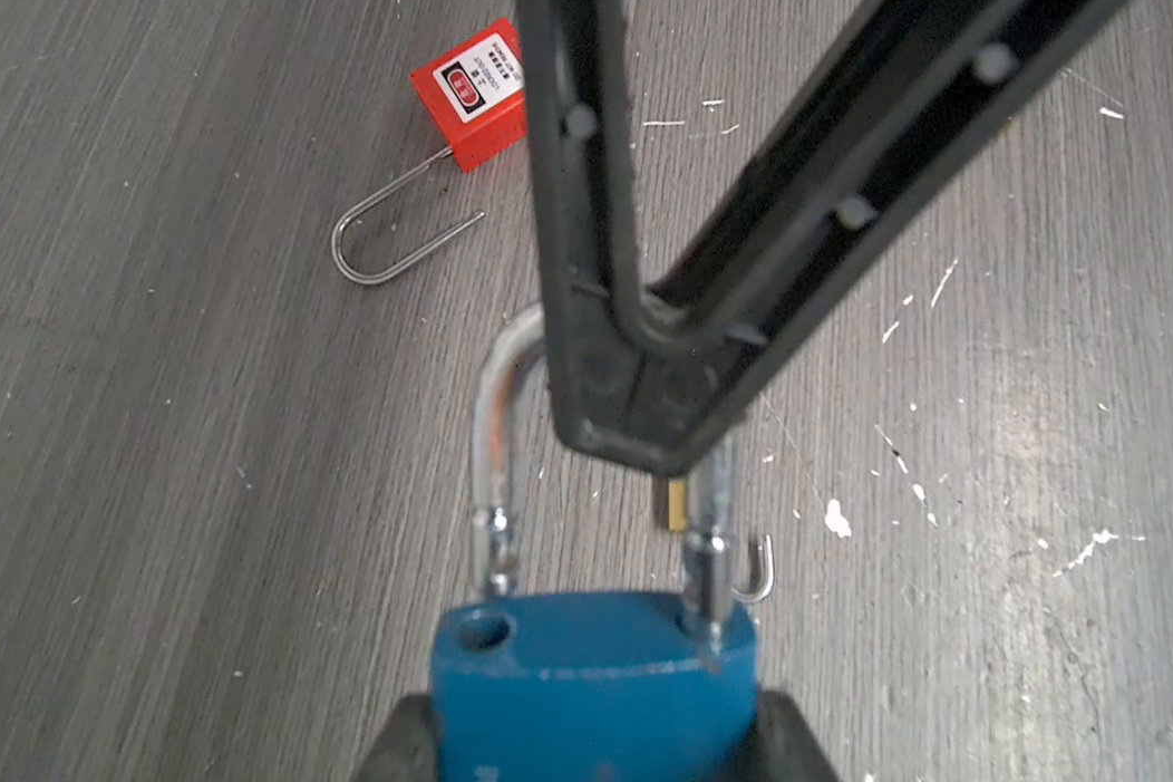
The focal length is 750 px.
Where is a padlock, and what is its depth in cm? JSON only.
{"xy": [594, 691], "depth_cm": 8.2}
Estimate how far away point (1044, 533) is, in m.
0.239
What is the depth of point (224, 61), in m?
0.330
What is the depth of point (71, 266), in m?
0.299
